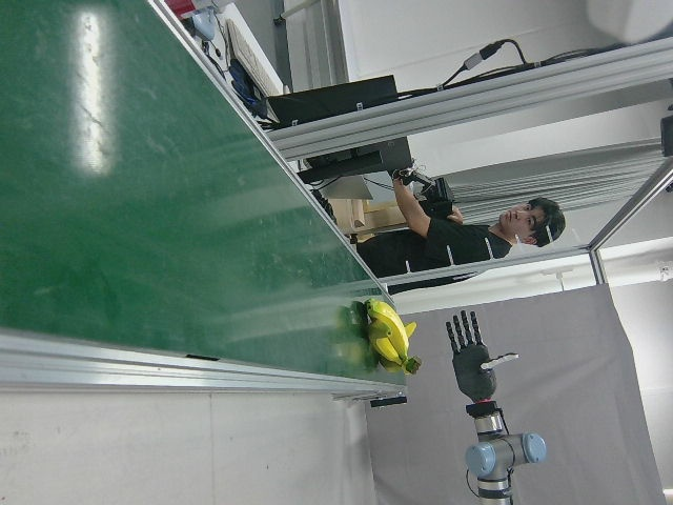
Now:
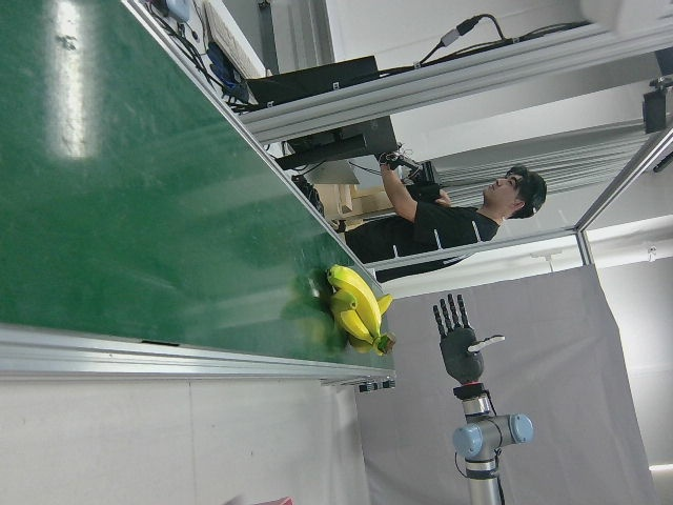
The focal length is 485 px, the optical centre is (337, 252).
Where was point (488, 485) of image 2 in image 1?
[500, 504]
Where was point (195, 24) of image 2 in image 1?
[218, 42]
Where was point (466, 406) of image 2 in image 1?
[478, 424]
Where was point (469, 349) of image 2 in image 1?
[482, 367]
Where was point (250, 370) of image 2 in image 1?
[278, 385]
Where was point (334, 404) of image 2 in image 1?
[345, 419]
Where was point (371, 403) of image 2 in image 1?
[382, 418]
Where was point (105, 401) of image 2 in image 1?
[132, 411]
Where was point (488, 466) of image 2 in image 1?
[501, 485]
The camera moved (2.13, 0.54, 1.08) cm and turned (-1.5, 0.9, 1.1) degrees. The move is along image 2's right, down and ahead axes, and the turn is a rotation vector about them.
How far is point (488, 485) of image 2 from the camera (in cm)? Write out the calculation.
Same point in image 1: (500, 504)
Lens distortion: small
With the camera's turn undone = (500, 504) rotated by (1.5, -0.9, -1.1) degrees = (494, 484)
Shift in x = 494 - 488 = 6 px, too small to triangulate
Depth ≈ 118.1 cm
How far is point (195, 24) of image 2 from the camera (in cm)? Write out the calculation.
Same point in image 1: (218, 42)
Lens distortion: small
With the camera's turn undone = (218, 42) rotated by (1.5, -0.9, -1.1) degrees = (204, 28)
Shift in x = 204 - 195 = 9 px, too small to triangulate
Depth ≈ 116.9 cm
